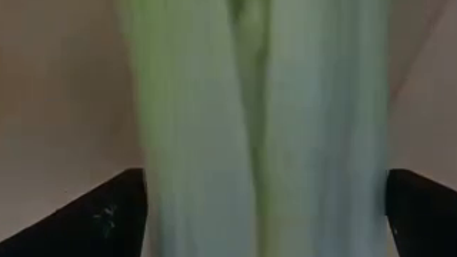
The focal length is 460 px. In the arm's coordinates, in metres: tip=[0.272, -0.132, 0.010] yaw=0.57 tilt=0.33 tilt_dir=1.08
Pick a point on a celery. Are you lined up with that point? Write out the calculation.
Celery: pixel (256, 107)
Spot straight below the gripper: (272, 191)
Offset right in the image ≈ -0.005 m
Offset up in the image ≈ 0.021 m
Image right, in the arm's axes = (cos(yaw), sin(yaw)) = (cos(0.57), sin(0.57)) = (0.842, 0.540)
Image up, in the arm's axes = (-sin(yaw), cos(yaw)) = (-0.540, 0.842)
Move = offset right × image right + offset up × image up = -0.005 × (0.842, 0.540) + 0.021 × (-0.540, 0.842) = (-0.016, 0.015) m
Target = tip + move = (0.272, -0.132) + (-0.016, 0.015) = (0.256, -0.117) m
Distance to move = √((-0.016)² + 0.015²) = 0.022 m
Lined up (within 0.02 m)? 0.022 ≥ 0.02, so no
